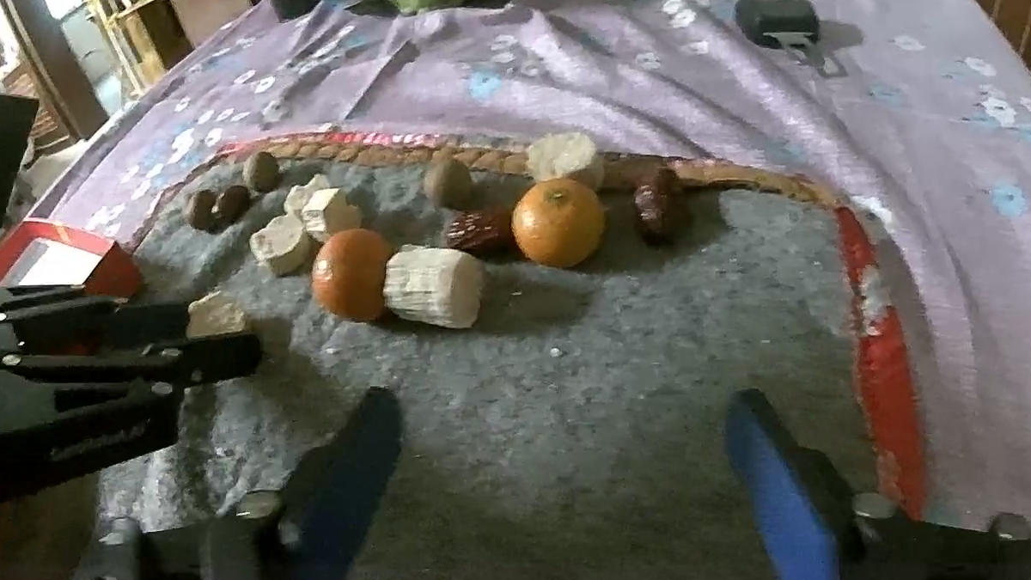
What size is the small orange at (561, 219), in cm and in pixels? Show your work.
True size ≈ 3.3 cm
Opposite edges: (526, 255), (591, 190)
Size in pixels = √((591 − 526)² + (255 − 190)²) = 92 px
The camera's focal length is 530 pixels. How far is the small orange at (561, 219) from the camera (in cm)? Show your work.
Depth = focal length × true size / size in pixels = 530 × 3.3 / 92 = 19.0 cm
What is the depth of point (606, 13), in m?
0.354
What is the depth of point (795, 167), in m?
0.221
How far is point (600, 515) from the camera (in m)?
0.138
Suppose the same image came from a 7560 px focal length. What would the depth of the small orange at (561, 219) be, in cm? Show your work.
Depth = focal length × true size / size in pixels = 7560 × 3.3 / 92 = 271.2 cm
